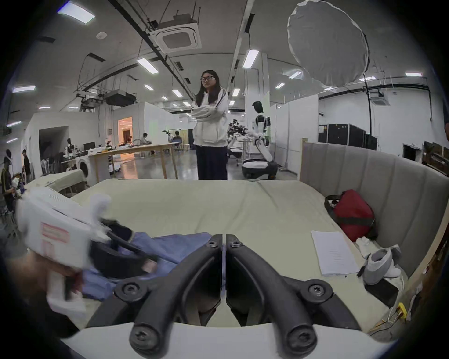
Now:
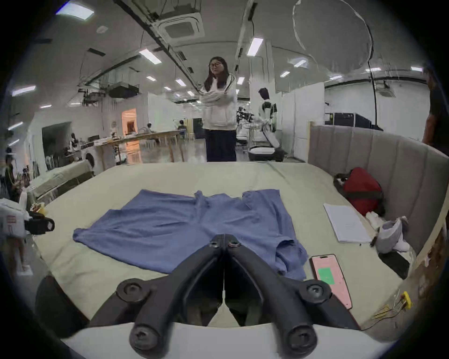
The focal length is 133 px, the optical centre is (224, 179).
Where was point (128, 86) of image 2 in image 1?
[125, 94]
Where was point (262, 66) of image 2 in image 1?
[257, 78]
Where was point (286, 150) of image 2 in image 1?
[279, 163]
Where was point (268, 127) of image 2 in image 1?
[261, 141]
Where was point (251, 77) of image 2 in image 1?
[247, 88]
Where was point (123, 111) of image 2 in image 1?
[119, 119]
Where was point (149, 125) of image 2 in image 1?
[145, 134]
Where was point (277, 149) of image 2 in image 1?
[271, 162]
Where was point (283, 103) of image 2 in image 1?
[277, 116]
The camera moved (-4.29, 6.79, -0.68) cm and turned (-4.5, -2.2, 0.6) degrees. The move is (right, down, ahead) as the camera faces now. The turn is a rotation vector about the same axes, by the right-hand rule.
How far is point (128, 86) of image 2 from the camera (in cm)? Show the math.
Match in image 1: (125, 94)
Lens distortion: too large to triangulate
Depth ≈ 427.2 cm
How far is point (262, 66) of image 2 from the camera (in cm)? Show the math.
Match in image 1: (257, 78)
Lens distortion: too large to triangulate
Depth ≈ 429.2 cm
